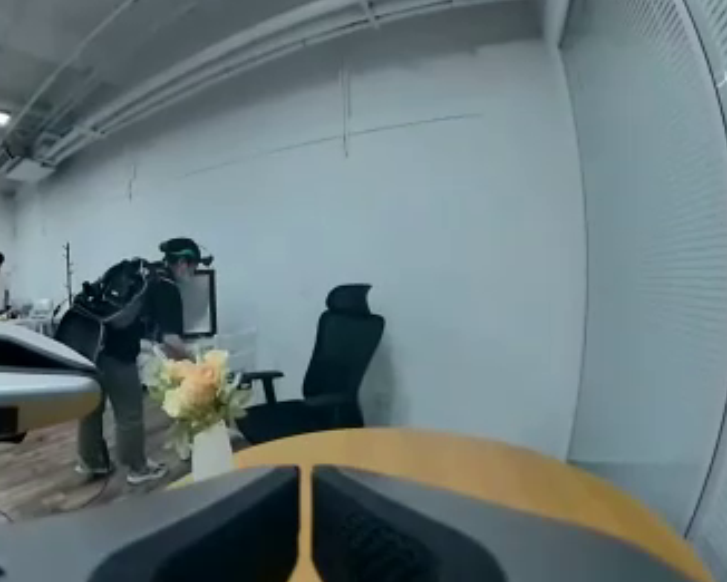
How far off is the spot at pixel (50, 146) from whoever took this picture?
8.7ft

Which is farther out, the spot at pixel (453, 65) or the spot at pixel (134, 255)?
The spot at pixel (134, 255)

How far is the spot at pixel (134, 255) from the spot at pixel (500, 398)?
10.8ft

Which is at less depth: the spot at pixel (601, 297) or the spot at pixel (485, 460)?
The spot at pixel (485, 460)

